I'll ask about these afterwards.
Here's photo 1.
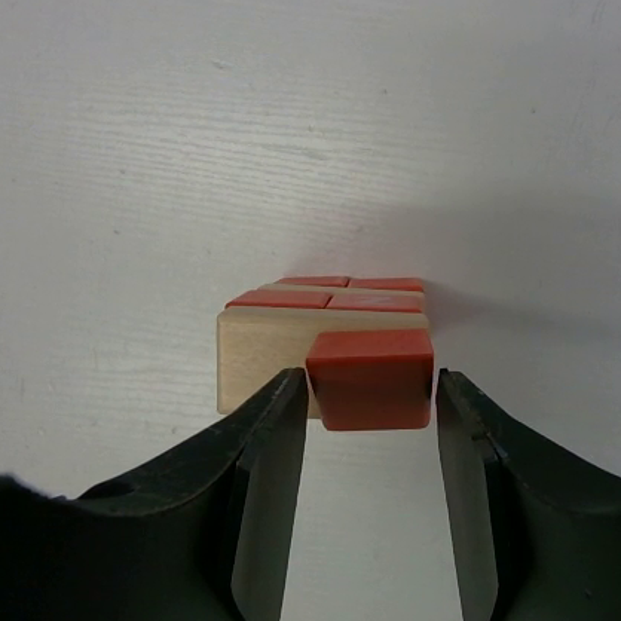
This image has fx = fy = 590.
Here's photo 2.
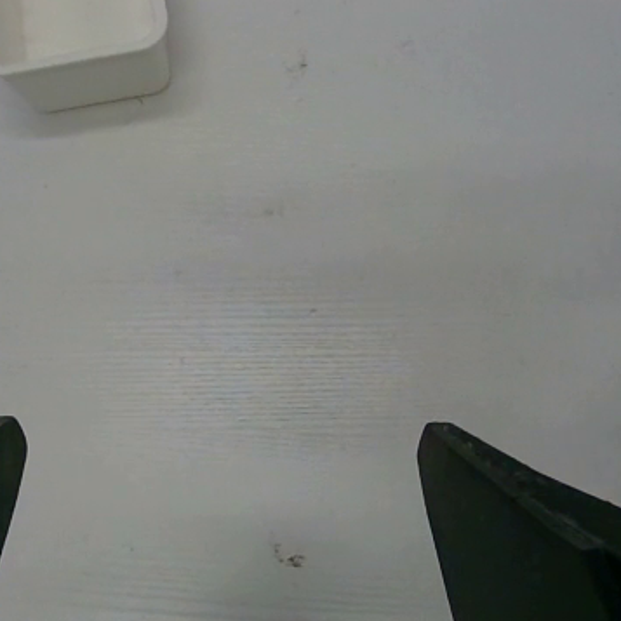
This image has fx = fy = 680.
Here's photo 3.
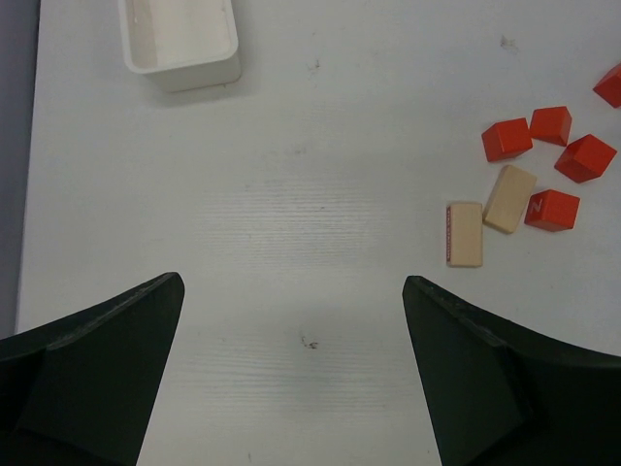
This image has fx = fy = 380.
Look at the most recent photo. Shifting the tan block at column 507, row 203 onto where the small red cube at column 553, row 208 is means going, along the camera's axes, 3.3 cm right, 0.7 cm down and 1.6 cm back.
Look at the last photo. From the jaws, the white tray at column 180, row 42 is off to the left as seen in the photo.
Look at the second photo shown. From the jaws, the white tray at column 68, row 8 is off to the left as seen in the photo.
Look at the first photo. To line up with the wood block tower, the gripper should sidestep left.
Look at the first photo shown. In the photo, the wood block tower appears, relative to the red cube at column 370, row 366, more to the left.
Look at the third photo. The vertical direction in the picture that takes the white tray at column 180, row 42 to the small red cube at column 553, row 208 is down.
